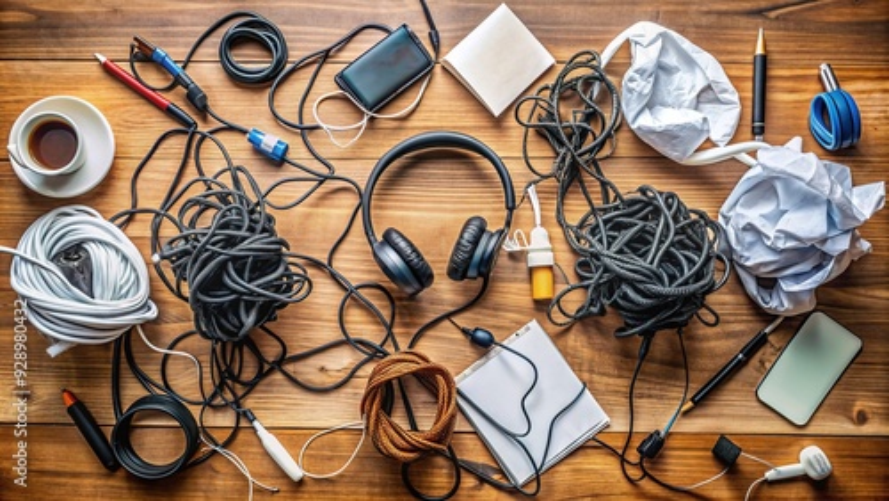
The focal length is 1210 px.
Operator: I'd like to know the distance between the tangled black cable near [619, 226] and the white crumpled paper near [795, 226]. Roughly is fine.
Robot: 0.2m
Operator: Before the grasp: does the orange coiled cable near [393, 430] fit within a 0.073m grip aperture? Reply YES or NO.
Robot: NO
Operator: Set the gripper width for the white crumpled paper near [795, 226]: how wide is it? Roughly is fine.
Robot: 0.2m
Operator: Find the real distance, not the image one, between the headphone headband near [431, 144] and the orange coiled cable near [393, 430]. Roughly is fine.
Robot: 0.3m
